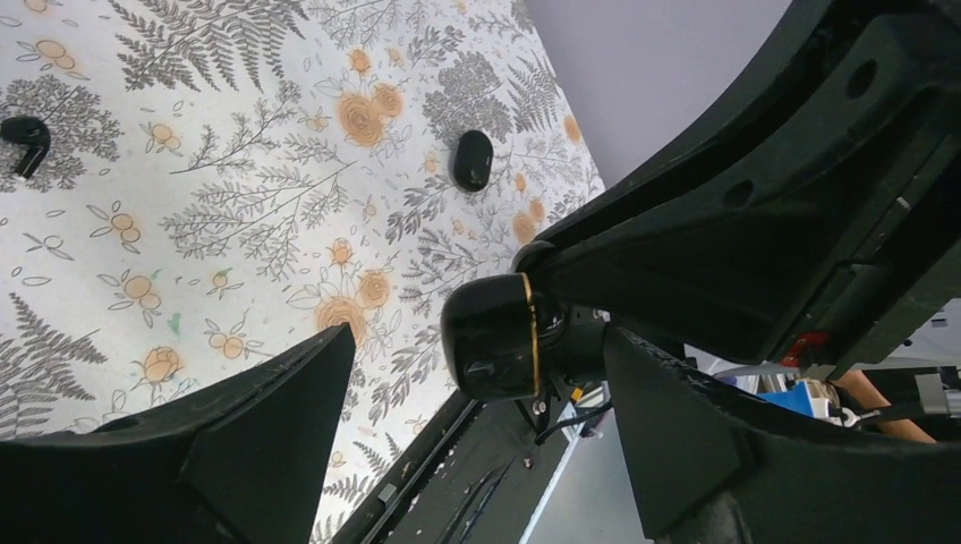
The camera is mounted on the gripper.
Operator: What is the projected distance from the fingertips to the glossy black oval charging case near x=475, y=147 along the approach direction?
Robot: 32.4 centimeters
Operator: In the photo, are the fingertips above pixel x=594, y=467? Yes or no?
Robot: yes
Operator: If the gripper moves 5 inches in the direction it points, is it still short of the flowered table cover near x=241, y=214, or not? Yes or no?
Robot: yes
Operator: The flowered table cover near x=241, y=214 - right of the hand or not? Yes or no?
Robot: no
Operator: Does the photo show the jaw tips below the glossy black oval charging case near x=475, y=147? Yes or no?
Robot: yes
